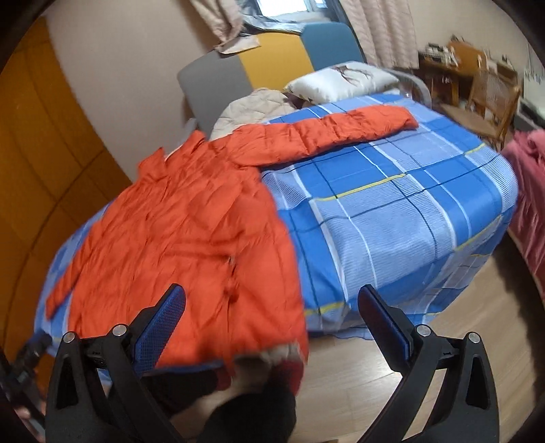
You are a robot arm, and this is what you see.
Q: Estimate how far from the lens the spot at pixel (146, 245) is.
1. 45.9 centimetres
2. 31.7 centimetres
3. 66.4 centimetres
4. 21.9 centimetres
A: 2.
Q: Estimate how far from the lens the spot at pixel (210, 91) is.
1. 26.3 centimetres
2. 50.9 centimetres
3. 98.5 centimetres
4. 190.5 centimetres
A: 3.
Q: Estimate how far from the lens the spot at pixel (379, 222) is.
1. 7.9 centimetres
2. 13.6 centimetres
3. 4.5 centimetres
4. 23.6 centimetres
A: 4.
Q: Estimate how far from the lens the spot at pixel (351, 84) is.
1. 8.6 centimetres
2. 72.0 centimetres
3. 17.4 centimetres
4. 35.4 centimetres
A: 2.
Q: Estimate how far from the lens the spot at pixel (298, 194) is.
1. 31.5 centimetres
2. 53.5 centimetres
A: 1.
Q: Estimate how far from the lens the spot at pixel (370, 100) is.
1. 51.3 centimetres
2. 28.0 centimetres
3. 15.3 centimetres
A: 1.
